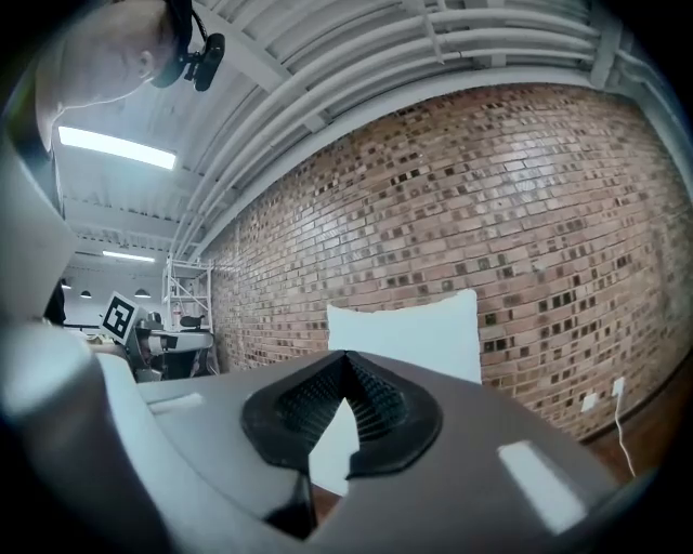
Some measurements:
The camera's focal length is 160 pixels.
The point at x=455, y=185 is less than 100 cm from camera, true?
Yes
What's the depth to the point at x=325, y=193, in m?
I'd estimate 1.054 m.
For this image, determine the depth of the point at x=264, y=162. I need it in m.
It's about 1.443 m away.
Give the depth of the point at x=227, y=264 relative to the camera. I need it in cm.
174.1 cm or so.
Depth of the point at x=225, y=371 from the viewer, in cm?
The point at x=225, y=371 sits about 168.0 cm away.
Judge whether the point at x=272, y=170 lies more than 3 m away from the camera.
No
